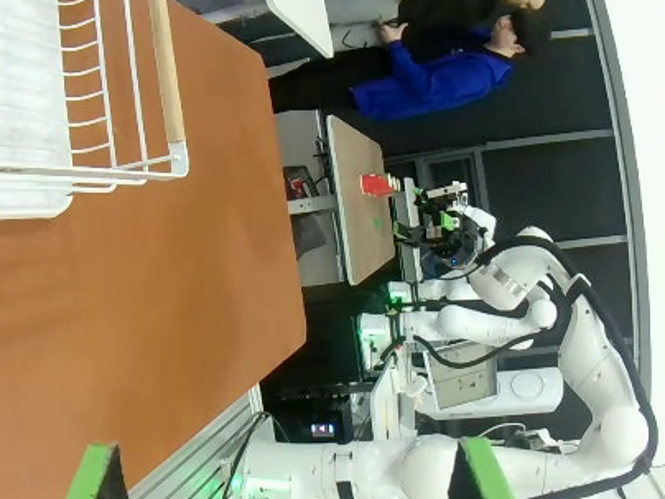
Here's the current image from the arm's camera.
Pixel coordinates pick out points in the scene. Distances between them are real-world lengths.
The vector from pixel x=216, y=214 to pixel x=320, y=382 has a length of 155 centimetres.
From the viewpoint of this photo, pixel x=10, y=443 is 40 centimetres away.
Between pixel x=40, y=312 and pixel x=379, y=208, the one closer to the camera is pixel x=40, y=312.
